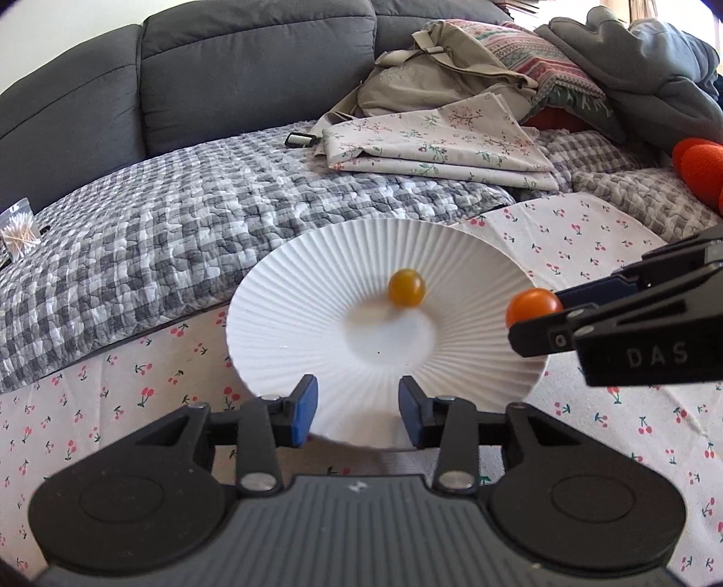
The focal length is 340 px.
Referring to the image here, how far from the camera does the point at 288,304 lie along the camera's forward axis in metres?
0.243

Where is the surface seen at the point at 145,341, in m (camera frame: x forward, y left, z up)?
(0.257, 0.189, -0.033)

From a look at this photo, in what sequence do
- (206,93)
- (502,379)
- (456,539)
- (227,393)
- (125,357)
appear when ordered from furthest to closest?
1. (206,93)
2. (125,357)
3. (227,393)
4. (502,379)
5. (456,539)

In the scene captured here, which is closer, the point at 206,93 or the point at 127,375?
the point at 127,375

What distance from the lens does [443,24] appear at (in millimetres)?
529

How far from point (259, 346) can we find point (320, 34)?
2.507ft

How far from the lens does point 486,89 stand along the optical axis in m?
0.462

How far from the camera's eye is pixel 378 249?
287 millimetres

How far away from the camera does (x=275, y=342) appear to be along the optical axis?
211 millimetres

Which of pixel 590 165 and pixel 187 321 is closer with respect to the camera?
pixel 187 321

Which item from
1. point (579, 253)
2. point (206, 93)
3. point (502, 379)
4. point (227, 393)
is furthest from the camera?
point (206, 93)

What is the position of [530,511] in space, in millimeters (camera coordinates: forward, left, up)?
(47, -31, -38)

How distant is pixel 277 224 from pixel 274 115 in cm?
48.5

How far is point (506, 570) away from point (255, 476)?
2.03 inches

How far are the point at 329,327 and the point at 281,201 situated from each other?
0.503 feet

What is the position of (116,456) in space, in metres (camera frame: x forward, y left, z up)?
(0.057, 0.056, -0.035)

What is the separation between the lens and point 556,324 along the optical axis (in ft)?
0.426

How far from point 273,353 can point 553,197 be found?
379mm

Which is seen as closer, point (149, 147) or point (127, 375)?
point (127, 375)

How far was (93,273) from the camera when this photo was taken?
255mm

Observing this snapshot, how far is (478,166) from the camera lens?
38.0cm

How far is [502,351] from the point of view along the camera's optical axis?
200mm

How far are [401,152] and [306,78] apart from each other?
1.475 feet
